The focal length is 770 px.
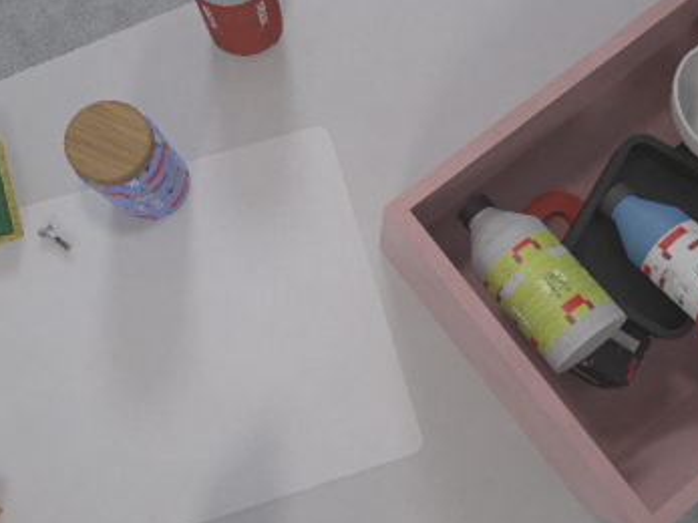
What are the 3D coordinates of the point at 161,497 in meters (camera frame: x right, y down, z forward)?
(-0.163, 0.208, 0.697)

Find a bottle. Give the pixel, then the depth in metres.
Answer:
(696, 272), 0.551 metres

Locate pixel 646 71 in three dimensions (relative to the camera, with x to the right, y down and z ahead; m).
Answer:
(0.301, -0.192, 0.751)

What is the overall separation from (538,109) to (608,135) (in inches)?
8.01

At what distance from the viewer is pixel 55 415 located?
2.330 ft

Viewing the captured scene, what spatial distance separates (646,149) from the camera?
0.629m

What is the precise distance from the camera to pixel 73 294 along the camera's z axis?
727 mm

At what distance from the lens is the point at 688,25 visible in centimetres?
73.9

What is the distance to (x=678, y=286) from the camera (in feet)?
1.845

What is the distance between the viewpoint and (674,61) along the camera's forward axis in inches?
29.64

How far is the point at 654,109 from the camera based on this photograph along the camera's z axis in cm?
74.5

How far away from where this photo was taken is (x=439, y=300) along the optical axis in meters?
0.625
